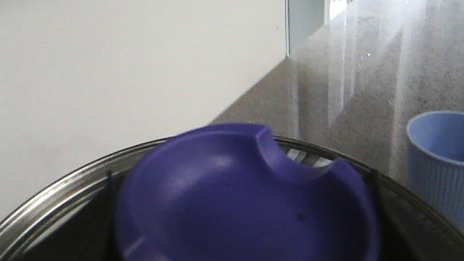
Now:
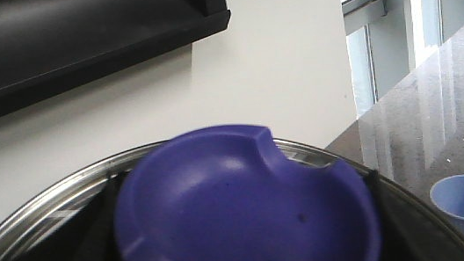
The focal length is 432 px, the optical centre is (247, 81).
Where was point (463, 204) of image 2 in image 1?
[437, 146]
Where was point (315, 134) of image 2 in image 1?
[243, 67]
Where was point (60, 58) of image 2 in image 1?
out of view
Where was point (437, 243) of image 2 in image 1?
on the gripper
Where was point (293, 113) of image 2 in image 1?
[223, 39]
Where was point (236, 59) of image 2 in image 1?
out of view
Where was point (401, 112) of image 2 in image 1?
[333, 52]
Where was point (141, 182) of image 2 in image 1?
on the gripper
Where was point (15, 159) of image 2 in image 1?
out of view
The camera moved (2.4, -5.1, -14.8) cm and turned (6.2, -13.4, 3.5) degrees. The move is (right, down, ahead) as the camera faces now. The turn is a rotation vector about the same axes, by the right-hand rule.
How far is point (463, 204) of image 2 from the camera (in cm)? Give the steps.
In image 1: (437, 146)
Lens distortion: small
Without the rotation = (437, 146) rotated by (-6.2, 13.4, -3.5) degrees = (587, 191)
Disparity in x = 587 - 463 = 124 px
Pixels from centre = 587 - 247 = 340 px
Depth = (focal length * move right - pixels from centre * move ahead) / disparity = (432 * 2.4 - 340 * (-14.8)) / 124 = (1036.8 - (-5032)) / 124 = 6068.8 / 124 = 48.9 cm
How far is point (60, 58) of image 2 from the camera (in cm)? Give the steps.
In image 1: out of view, so can't triangulate
Estimated depth ≈ 37.6 cm
